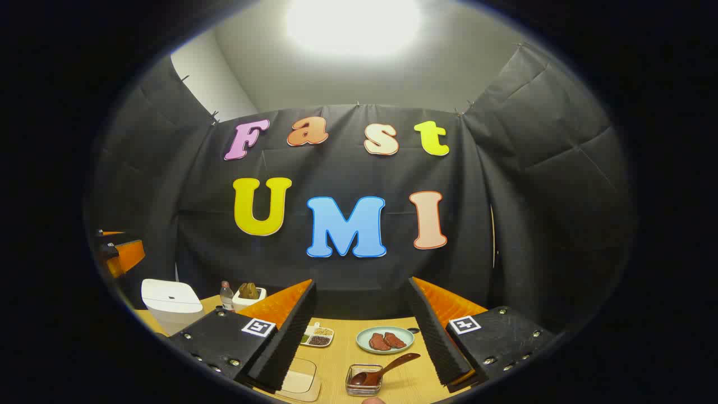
| sensor-to-plate @ (386,340) distance | 44.5 centimetres |
| distant one of the spot at pixel (295,119), the spot at pixel (307,278) | the spot at pixel (295,119) |
| straight-line distance the spot at pixel (420,251) to the plate @ (386,340) | 48.7 centimetres |
| further back: the spot at pixel (420,251) or the spot at pixel (366,84) | the spot at pixel (366,84) |
| depth of the spot at pixel (415,125) | 103.7 centimetres |
